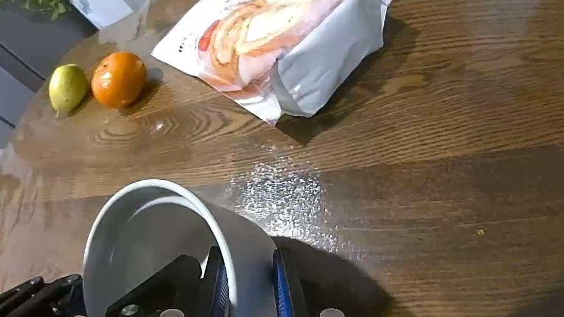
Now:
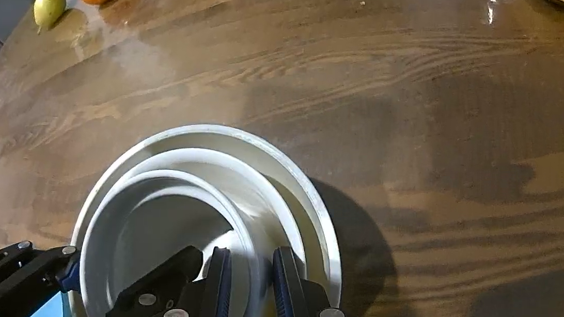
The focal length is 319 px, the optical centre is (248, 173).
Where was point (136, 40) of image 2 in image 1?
hidden
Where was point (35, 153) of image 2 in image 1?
hidden
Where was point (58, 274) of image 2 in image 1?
moved
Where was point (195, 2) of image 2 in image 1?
[239, 159]
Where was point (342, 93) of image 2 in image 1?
out of view
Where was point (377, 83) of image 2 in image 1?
out of view
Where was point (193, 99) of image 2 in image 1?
out of view
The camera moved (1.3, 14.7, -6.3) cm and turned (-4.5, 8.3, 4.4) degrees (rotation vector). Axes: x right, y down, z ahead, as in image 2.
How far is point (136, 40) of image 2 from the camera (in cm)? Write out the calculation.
Match in image 1: hidden, so can't triangulate
Depth by eye ≈ 29.6 cm
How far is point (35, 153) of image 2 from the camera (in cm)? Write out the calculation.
Match in image 1: hidden, so can't triangulate
Depth by eye ≈ 30.0 cm
